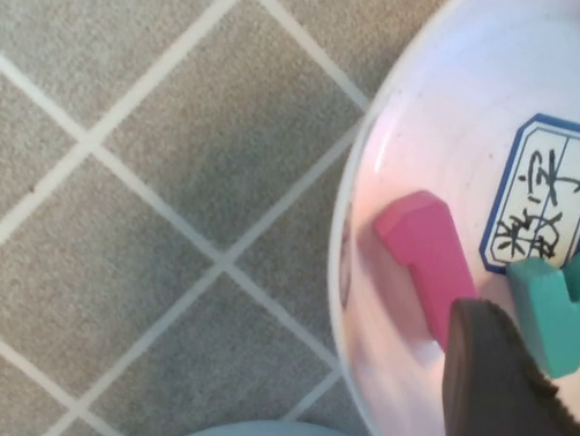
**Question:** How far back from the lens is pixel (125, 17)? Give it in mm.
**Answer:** About 146 mm.

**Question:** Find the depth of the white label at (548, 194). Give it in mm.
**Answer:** About 160 mm.

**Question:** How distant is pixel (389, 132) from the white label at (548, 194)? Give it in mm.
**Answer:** About 41 mm.

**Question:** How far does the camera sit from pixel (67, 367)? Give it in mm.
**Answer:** About 163 mm.

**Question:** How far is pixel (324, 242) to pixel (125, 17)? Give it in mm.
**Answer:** About 64 mm.

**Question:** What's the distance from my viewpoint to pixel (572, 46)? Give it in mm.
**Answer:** About 151 mm.

